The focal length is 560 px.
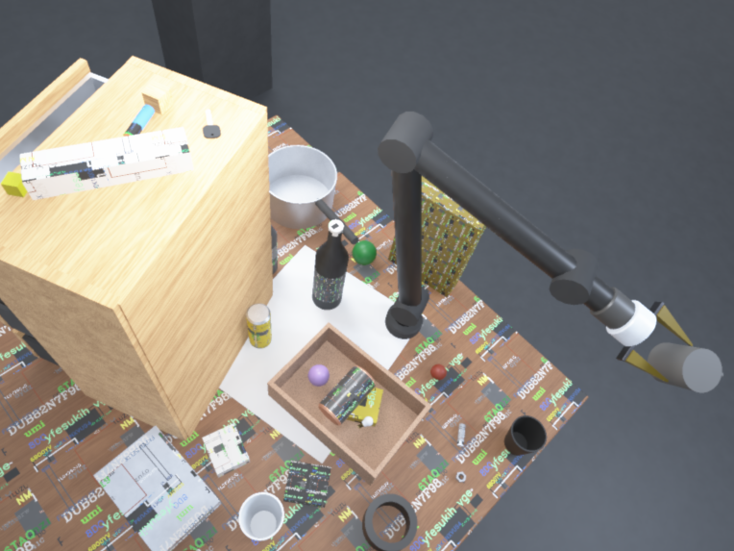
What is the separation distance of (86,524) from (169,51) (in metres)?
2.163

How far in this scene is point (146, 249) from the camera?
73.2cm

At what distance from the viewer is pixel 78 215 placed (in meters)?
0.746

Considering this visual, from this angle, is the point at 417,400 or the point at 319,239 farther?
the point at 319,239

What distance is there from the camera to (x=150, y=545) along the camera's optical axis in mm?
1050

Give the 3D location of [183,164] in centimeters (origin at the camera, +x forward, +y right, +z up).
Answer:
(79.5, -26.1, 15.8)

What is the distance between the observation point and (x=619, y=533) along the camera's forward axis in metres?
1.906

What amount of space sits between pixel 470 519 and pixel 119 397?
0.759 m

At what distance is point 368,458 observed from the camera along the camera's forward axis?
121.2cm

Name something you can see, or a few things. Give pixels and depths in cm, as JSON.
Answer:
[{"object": "key", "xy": [210, 128], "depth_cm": 85.4}, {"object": "ball", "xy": [318, 375], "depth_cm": 124.7}, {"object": "mug", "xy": [686, 366], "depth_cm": 100.2}, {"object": "box", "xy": [307, 484], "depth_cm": 114.6}]

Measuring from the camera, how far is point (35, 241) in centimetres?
71.7

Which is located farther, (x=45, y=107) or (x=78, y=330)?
(x=45, y=107)

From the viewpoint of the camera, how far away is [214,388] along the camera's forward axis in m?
1.223

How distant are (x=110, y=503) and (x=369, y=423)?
544 millimetres

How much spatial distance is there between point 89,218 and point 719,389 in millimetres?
2388

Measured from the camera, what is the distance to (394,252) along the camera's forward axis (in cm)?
145.5

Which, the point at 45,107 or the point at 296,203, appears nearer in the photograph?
the point at 45,107

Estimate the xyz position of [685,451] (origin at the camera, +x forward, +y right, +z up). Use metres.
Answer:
(2.092, 1.186, -0.655)
